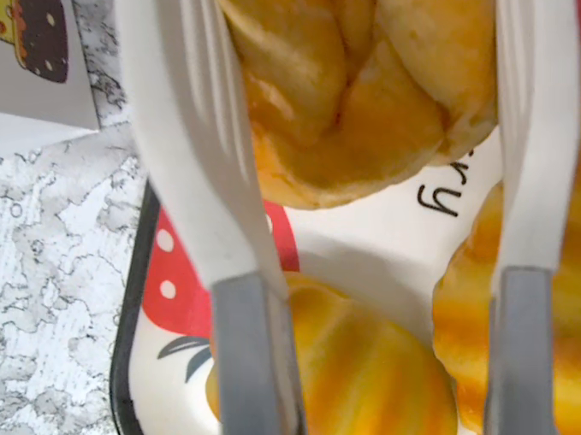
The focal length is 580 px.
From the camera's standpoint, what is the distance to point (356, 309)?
0.628 feet

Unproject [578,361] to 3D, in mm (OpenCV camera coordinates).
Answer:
(80, 37, 145)

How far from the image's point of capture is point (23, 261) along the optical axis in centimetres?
26.0

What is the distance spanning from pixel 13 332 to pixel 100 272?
46mm

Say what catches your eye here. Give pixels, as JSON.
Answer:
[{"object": "fake bread", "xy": [343, 7]}]

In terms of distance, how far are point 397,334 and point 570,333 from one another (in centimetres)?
6.1

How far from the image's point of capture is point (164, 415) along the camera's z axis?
23.1 cm

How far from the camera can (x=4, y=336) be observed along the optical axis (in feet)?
0.862

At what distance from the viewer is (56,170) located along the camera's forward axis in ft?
0.835

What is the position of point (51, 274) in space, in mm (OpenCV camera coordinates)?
(-92, 23, 256)

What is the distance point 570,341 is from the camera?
146 millimetres

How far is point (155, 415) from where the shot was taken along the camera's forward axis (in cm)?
23.0

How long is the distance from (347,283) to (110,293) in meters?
0.097

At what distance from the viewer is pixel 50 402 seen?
257mm
